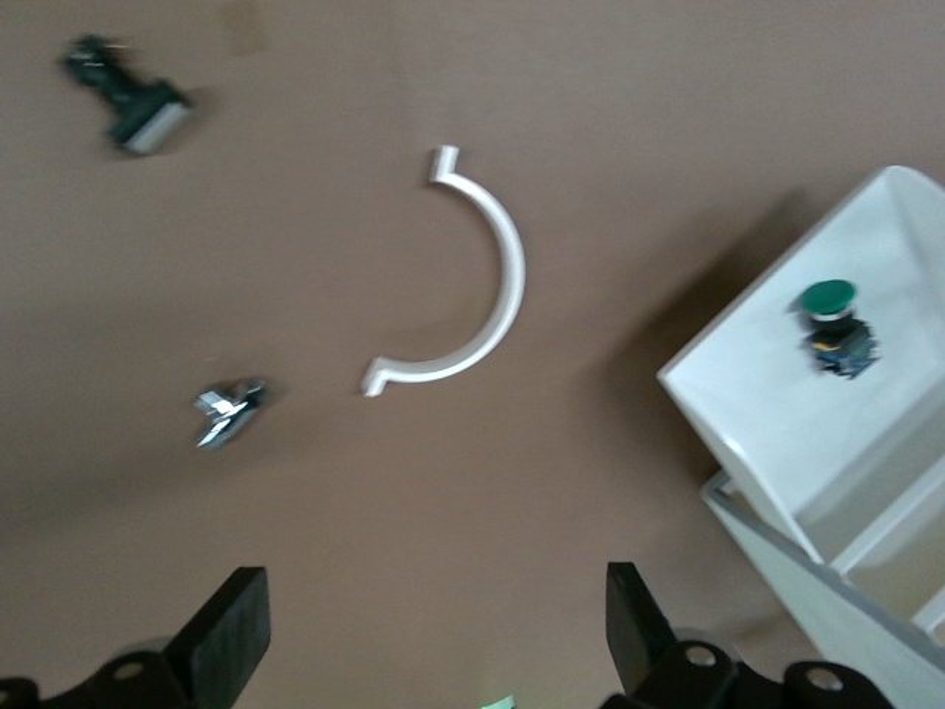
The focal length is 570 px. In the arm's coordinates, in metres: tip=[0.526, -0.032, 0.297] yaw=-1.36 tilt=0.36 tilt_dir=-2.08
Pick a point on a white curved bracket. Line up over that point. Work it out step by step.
White curved bracket: at (386, 370)
Going straight down, the gripper lands at: (355, 325)
Gap right in the picture ≈ 0.019 m
Gap up in the picture ≈ -0.034 m
Picture right, in the arm's axes = (cos(yaw), sin(yaw)) = (cos(-1.36), sin(-1.36)) = (0.209, -0.978)
Picture up, in the arm's axes = (-sin(yaw), cos(yaw)) = (0.978, 0.209)
Move = gap right · picture right + gap up · picture up = 0.019 · (0.209, -0.978) + (-0.034) · (0.978, 0.209) = (-0.029, -0.026) m
Goal = tip + move = (0.526, -0.032) + (-0.029, -0.026) = (0.497, -0.058) m
Distance to move = √((-0.029)² + (-0.026)²) = 0.039 m
Lined up before the move (within 0.02 m)? 0.039 ≥ 0.02, so no
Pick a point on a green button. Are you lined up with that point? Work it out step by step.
Green button: at (829, 296)
Going straight down, the gripper lands at: (355, 325)
Gap right in the picture ≈ 0.366 m
Gap up in the picture ≈ 0.012 m
Picture right, in the arm's axes = (cos(yaw), sin(yaw)) = (cos(-1.36), sin(-1.36)) = (0.209, -0.978)
Picture up, in the arm's axes = (-sin(yaw), cos(yaw)) = (0.978, 0.209)
Move = gap right · picture right + gap up · picture up = 0.366 · (0.209, -0.978) + 0.012 · (0.978, 0.209) = (0.088, -0.355) m
Goal = tip + move = (0.526, -0.032) + (0.088, -0.355) = (0.614, -0.387) m
Distance to move = √(0.088² + (-0.355)²) = 0.366 m
Lined up (within 0.02 m)? 0.366 ≥ 0.02, so no
